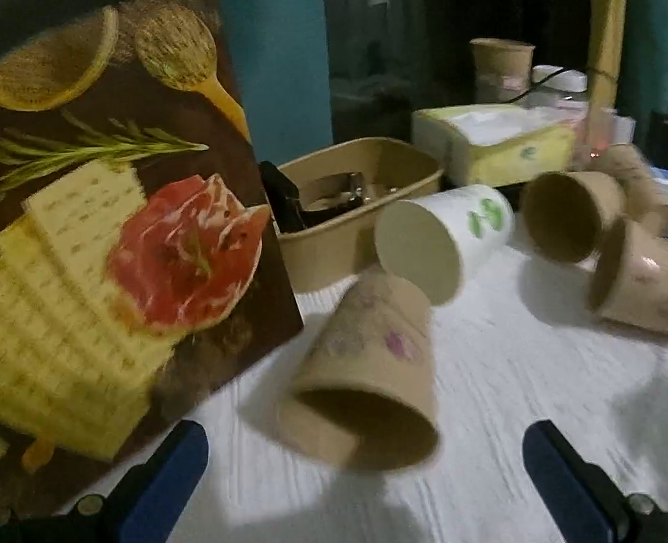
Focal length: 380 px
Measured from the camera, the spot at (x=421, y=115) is 30 cm away.
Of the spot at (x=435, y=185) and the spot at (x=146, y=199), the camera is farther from the spot at (x=435, y=185).
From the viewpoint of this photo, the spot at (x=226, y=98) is 15 cm away.
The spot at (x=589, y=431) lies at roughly 15 cm from the camera.
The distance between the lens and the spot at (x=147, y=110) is 13 cm.
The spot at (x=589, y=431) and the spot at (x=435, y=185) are 20 cm apart.
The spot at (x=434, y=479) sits 16 cm from the camera.
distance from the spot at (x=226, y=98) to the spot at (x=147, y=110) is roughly 4 cm
